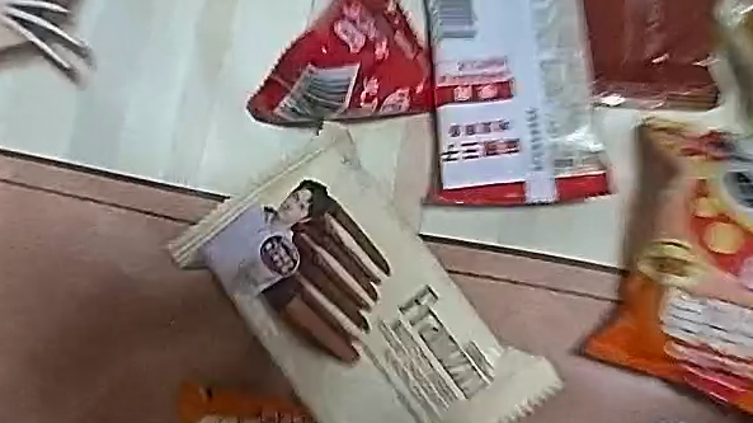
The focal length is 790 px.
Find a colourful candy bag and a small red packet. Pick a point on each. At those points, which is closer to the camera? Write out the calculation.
Colourful candy bag: pixel (734, 277), depth ≈ 22.4 cm
Small red packet: pixel (361, 59), depth ≈ 26.9 cm
Depths: 22.4 < 26.9
Closer: colourful candy bag
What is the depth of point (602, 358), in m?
0.235
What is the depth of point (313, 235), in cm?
25.5
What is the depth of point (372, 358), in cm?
23.9
